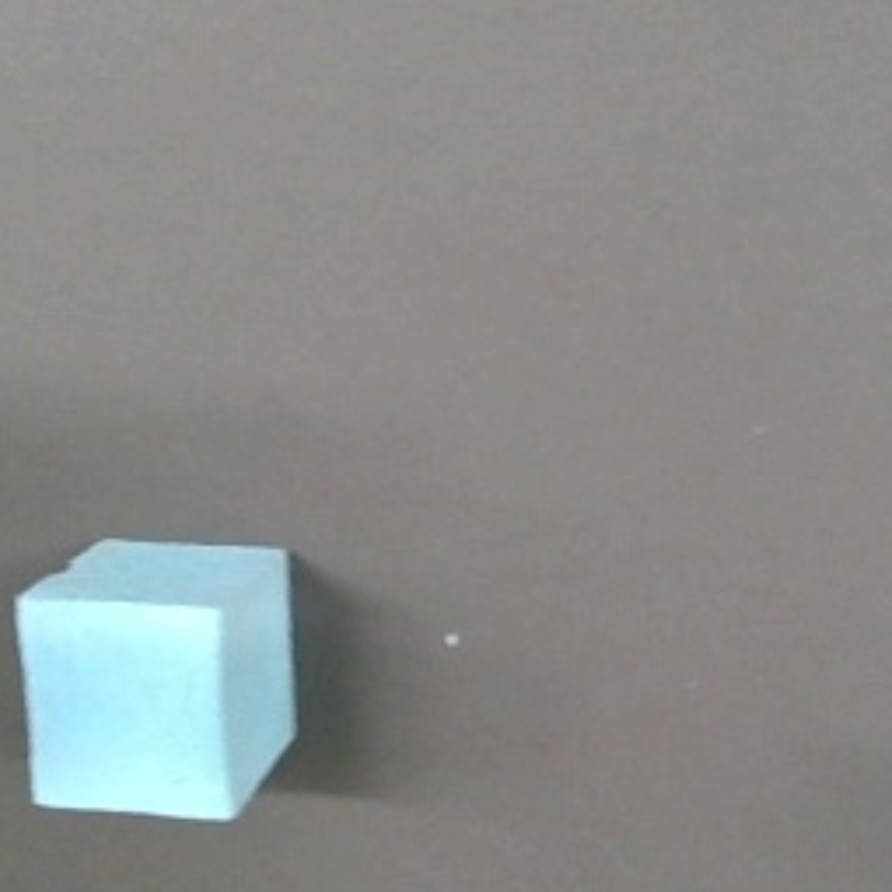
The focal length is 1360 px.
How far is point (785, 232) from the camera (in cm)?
37.5
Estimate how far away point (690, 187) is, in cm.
37.5
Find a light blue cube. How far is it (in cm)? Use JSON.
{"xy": [155, 645], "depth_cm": 36.3}
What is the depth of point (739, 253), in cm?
37.8
